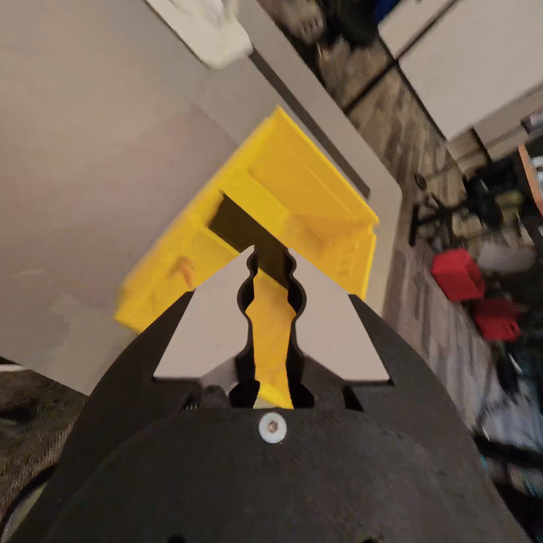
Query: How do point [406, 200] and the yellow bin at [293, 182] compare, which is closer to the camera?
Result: yellow bin at [293, 182]
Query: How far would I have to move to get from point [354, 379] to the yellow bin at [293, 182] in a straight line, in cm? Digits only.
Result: 33.4
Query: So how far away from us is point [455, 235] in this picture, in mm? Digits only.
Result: 3005
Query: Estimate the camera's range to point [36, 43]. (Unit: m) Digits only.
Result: 0.248
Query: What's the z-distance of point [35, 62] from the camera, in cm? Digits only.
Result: 24.3
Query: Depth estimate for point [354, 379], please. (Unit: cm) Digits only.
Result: 6.3
